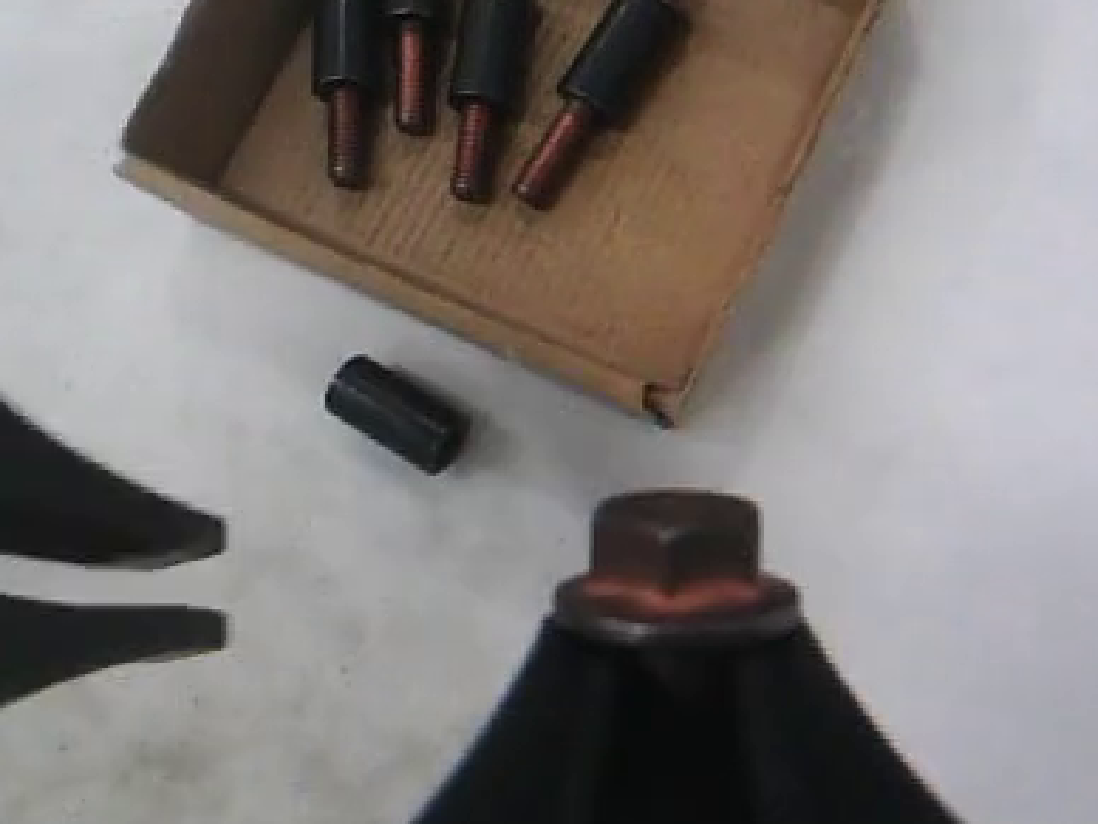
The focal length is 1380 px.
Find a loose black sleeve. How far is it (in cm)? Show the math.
Position in the image: (391, 414)
Edge pixels: (338, 372), (462, 451)
Size in pixels = √((462 - 338)² + (451 - 372)²) = 147 px
Physical size ≈ 3.8 cm
Distance = focal length · physical size / size in pixels = 1380 · 3.8 / 147 = 35.7 cm
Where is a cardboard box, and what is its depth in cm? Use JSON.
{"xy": [391, 276], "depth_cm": 33.9}
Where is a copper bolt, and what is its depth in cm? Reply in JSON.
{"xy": [674, 564], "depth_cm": 10.6}
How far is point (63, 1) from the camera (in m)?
0.414
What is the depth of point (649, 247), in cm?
37.2
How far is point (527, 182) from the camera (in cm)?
37.1
